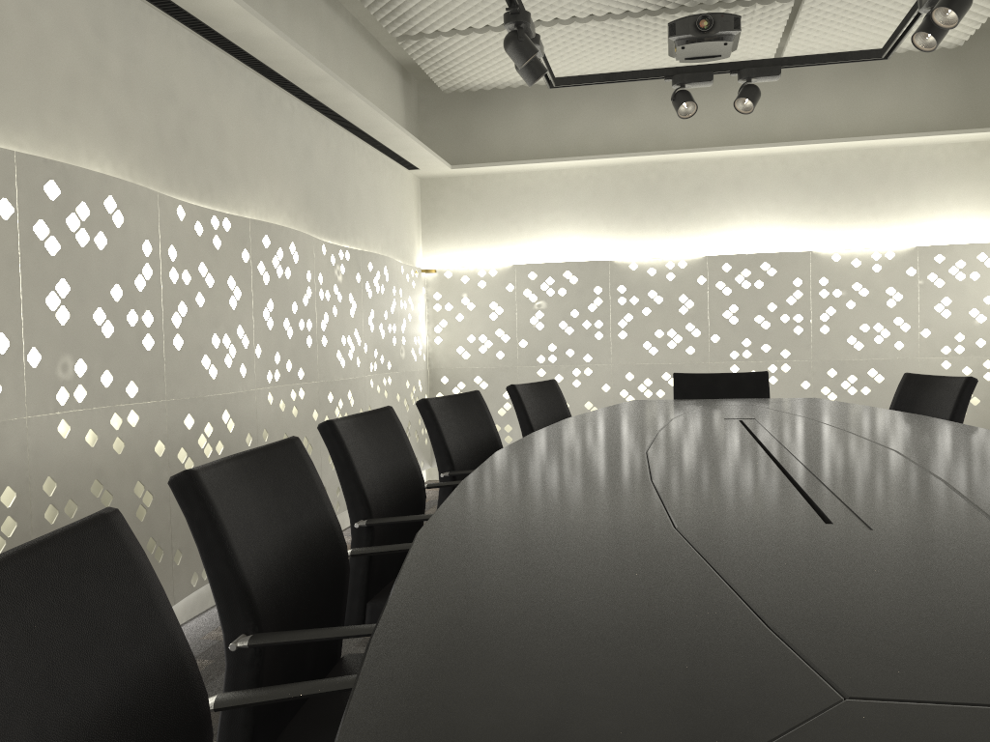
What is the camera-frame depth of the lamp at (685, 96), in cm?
376.4
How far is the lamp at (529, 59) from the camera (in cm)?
325.8
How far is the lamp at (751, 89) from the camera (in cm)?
371.6
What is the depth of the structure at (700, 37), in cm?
405.6
